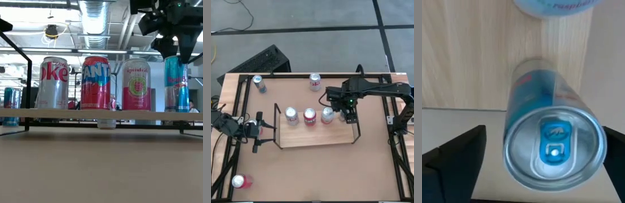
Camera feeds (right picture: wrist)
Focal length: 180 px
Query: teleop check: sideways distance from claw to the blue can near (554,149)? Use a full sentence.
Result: Laterally, the blue can near (554,149) lies away from the gripper tips by 0.3 cm to the right.
